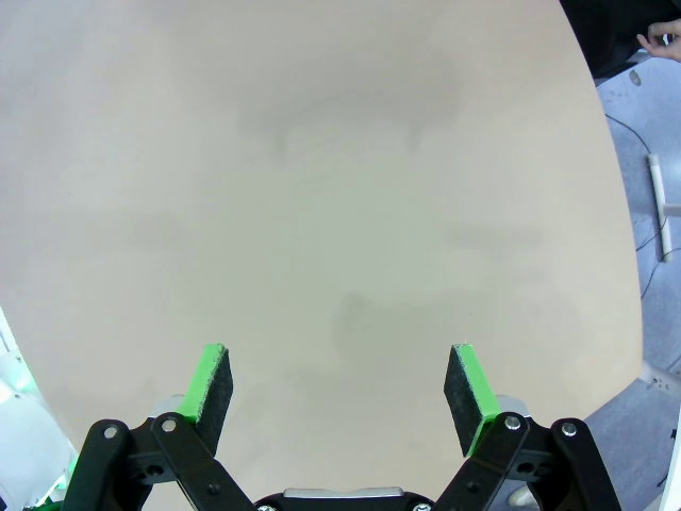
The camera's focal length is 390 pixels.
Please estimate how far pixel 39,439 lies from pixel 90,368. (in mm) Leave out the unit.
268
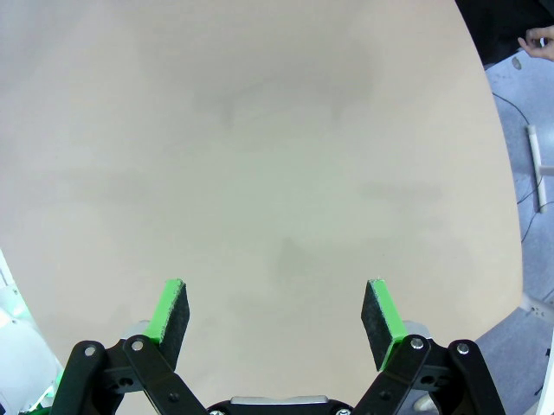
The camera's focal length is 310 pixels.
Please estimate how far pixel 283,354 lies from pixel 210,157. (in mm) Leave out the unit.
214
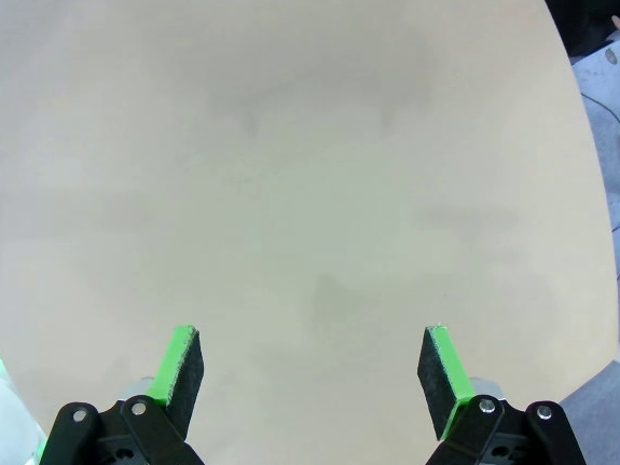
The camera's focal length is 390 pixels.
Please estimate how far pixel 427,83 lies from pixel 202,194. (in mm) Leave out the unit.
192
